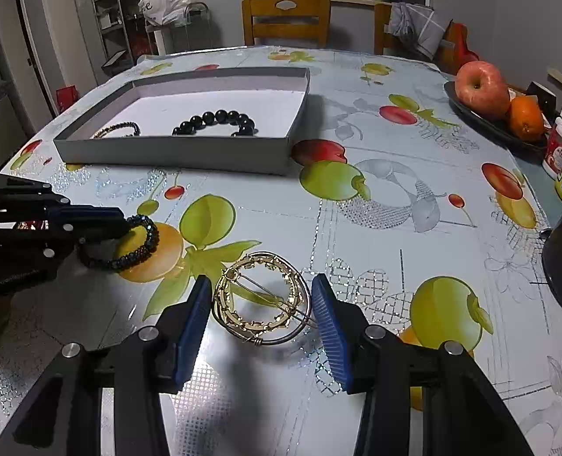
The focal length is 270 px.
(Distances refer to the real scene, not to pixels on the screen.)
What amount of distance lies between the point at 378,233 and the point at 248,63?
454 millimetres

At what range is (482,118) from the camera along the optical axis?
0.864 feet

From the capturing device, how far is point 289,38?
1.008m

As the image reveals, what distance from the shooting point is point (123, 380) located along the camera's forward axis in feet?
0.176

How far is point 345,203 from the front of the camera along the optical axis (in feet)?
0.654

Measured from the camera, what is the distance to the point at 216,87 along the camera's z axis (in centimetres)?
34.9

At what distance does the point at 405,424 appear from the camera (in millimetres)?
45

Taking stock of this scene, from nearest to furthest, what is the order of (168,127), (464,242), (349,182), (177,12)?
(464,242)
(349,182)
(168,127)
(177,12)

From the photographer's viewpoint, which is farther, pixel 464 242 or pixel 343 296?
pixel 464 242

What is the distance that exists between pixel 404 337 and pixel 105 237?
0.665ft

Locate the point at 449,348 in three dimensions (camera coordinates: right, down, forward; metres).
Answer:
(0.055, 0.039, 0.068)

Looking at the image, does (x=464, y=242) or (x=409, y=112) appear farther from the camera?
(x=409, y=112)

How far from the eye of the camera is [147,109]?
333 millimetres

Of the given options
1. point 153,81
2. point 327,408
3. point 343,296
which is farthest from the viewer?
point 153,81

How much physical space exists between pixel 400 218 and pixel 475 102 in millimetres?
246

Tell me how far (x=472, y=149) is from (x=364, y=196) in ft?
0.622

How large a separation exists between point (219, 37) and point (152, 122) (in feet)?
4.066

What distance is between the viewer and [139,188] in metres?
0.217

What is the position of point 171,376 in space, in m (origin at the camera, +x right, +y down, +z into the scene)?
(-0.030, 0.042, 0.062)

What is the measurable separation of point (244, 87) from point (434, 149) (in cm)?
26.5

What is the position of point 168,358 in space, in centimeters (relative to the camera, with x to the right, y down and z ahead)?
(-3.2, 3.9, 6.8)

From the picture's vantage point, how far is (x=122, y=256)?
16.3cm

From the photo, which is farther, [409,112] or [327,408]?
[409,112]
